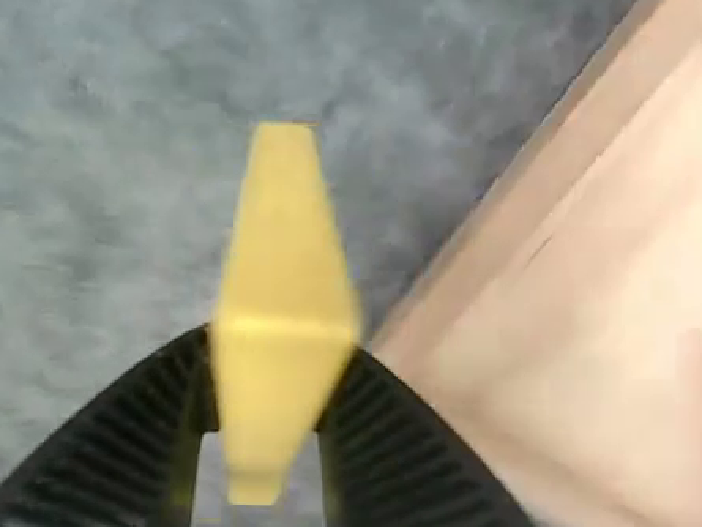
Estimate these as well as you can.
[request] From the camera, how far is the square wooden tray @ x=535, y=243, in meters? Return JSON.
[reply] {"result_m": 0.159}
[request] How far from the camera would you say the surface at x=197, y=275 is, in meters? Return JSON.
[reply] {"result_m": 0.174}
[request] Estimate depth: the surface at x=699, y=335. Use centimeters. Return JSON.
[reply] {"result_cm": 17.0}
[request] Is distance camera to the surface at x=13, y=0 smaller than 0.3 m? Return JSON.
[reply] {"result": true}
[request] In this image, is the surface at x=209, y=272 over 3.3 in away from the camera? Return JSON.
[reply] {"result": true}
